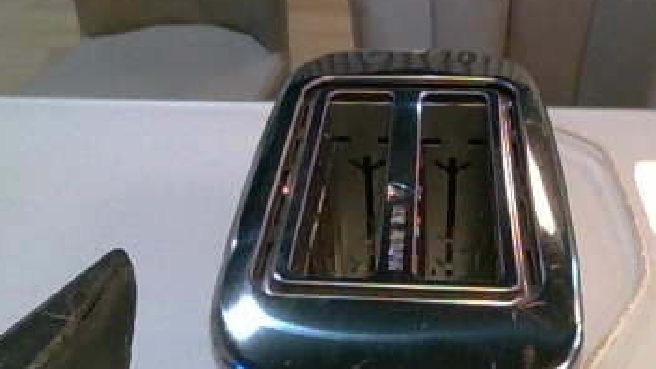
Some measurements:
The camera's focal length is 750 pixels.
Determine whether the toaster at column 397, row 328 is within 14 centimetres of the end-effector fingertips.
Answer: no
